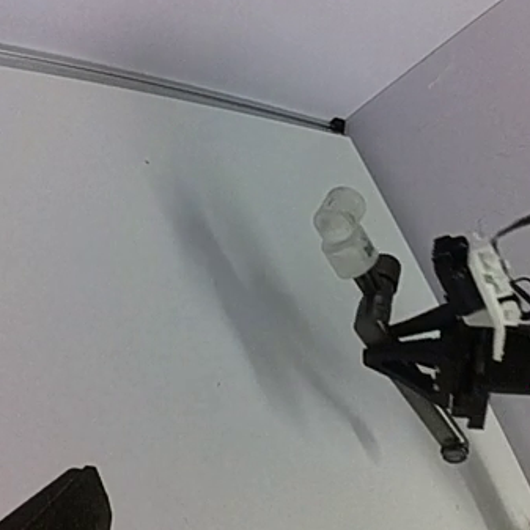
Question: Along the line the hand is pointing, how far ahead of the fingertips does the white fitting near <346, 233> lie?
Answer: 33.4cm.

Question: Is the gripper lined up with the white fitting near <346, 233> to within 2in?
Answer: No

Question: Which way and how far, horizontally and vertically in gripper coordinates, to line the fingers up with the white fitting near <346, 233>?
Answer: 0.7cm to the right, 10.4cm down.

